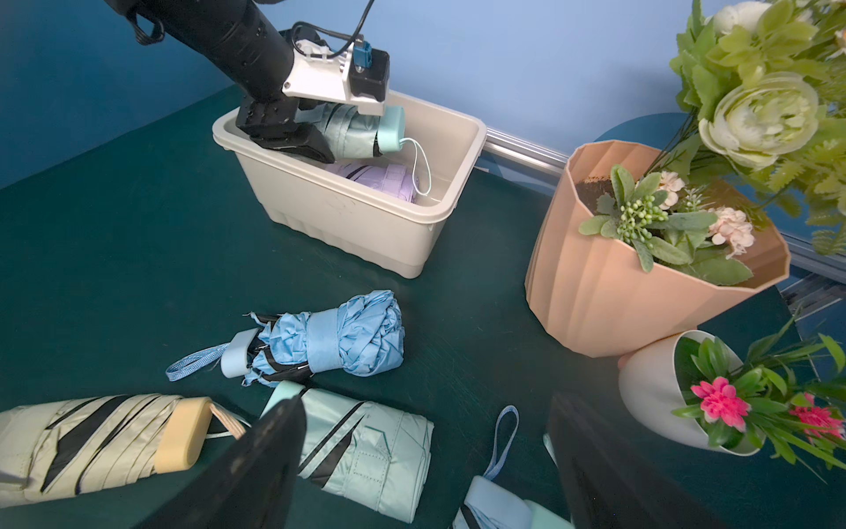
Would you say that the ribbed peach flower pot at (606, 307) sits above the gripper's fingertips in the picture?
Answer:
Yes
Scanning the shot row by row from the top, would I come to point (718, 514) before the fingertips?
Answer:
No
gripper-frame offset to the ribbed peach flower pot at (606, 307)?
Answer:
Right: 18.1 cm, then down: 8.9 cm, then forward: 17.9 cm
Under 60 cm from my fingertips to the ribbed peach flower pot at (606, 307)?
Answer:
Yes
